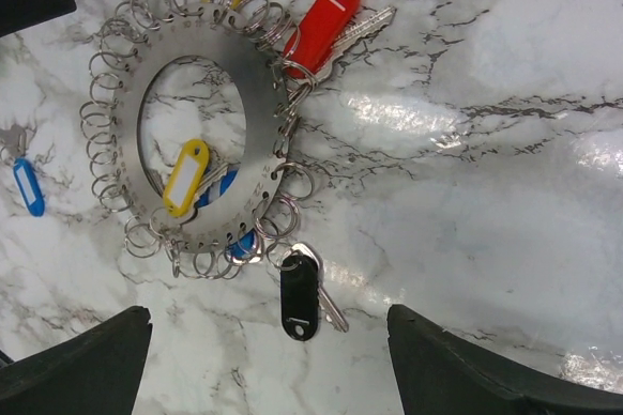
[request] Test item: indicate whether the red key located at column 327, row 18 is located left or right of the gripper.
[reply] Looks like right.
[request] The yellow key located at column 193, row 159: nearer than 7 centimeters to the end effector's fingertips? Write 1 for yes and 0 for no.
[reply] 0
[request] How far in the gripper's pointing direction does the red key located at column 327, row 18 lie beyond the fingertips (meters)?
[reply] 0.129 meters more.
